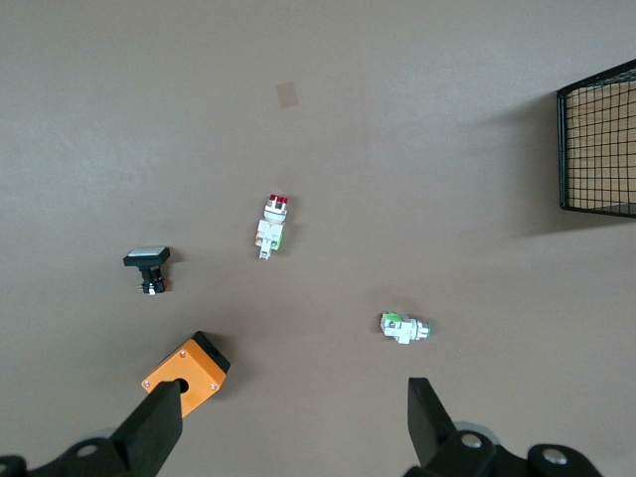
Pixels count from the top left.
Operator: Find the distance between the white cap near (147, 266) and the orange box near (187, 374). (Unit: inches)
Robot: Roughly 5.8 inches.
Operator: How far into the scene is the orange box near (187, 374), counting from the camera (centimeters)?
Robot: Roughly 48.7 centimeters.
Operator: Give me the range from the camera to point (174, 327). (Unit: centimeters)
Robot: Roughly 54.8 centimeters.
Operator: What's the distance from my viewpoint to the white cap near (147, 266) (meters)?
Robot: Roughly 0.499 meters.
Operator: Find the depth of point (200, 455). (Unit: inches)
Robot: Roughly 23.0 inches.
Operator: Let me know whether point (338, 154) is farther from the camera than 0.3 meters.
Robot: Yes.
